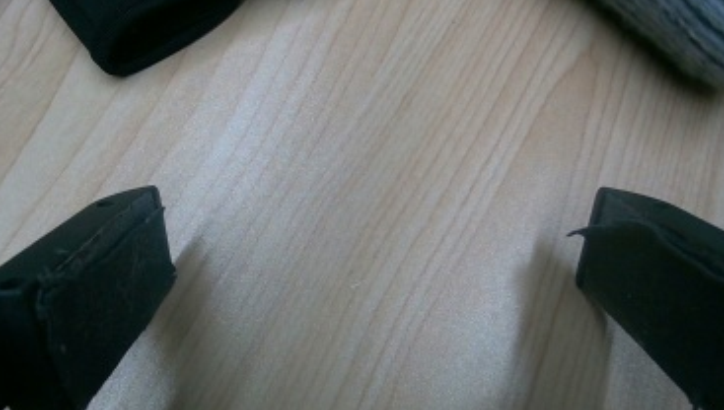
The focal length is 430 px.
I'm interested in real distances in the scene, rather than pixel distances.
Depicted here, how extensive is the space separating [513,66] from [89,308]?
117mm

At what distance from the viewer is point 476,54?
0.12m

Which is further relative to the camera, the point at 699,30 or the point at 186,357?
the point at 699,30

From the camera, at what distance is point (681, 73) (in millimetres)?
125

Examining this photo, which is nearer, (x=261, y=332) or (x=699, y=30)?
(x=261, y=332)

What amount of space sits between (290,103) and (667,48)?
0.342ft

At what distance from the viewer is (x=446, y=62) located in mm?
123

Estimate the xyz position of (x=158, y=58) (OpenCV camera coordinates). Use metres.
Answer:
(-0.057, -0.041, 0.118)

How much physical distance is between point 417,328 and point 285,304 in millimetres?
29

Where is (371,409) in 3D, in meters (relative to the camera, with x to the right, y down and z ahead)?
(0.002, 0.041, 0.086)

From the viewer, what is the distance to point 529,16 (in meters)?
0.13

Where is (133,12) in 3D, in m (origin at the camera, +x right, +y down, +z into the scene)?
(-0.060, -0.051, 0.111)

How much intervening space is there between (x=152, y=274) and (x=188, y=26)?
0.254ft

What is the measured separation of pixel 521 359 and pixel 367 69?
0.272 feet

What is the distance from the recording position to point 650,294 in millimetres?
72

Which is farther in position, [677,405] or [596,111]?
[596,111]

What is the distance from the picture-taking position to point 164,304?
9.2cm

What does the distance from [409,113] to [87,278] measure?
8.4cm

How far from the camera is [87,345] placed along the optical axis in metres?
0.06

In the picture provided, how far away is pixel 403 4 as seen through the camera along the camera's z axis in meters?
0.13

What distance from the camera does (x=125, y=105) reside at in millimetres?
112
